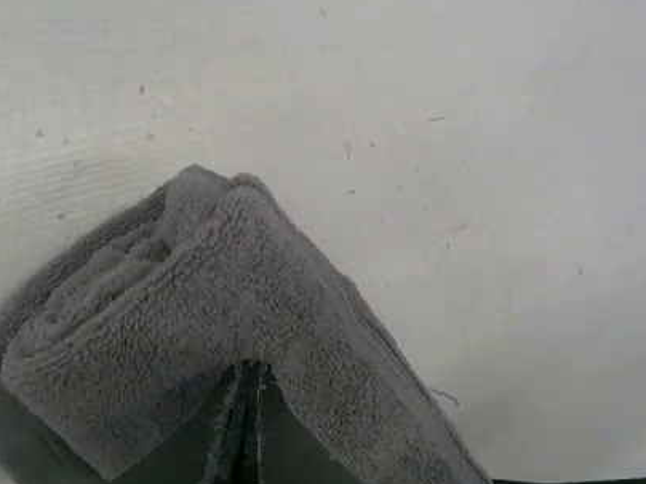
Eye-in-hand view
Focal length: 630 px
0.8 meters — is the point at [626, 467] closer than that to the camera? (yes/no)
Yes.
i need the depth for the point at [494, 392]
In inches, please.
13.5 inches.
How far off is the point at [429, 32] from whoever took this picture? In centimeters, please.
33.8 centimeters.
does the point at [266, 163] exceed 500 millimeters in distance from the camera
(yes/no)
No.
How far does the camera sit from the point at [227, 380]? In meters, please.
0.125 meters.
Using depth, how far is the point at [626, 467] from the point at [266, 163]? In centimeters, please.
31.3 centimeters.
